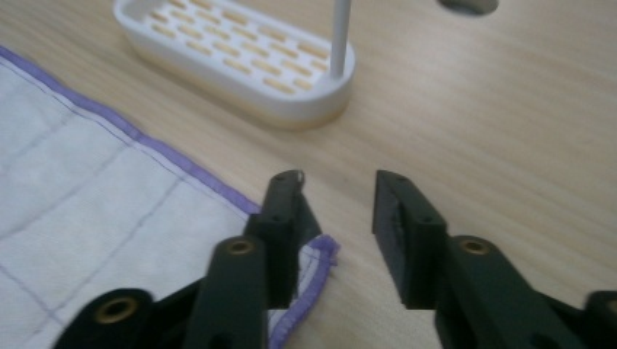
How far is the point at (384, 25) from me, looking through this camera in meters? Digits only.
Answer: 0.229
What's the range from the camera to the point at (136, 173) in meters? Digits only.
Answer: 0.171
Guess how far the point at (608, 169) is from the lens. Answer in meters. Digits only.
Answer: 0.173
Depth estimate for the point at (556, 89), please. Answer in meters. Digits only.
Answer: 0.201
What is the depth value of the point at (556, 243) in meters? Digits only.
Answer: 0.152
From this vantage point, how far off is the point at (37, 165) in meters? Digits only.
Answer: 0.174
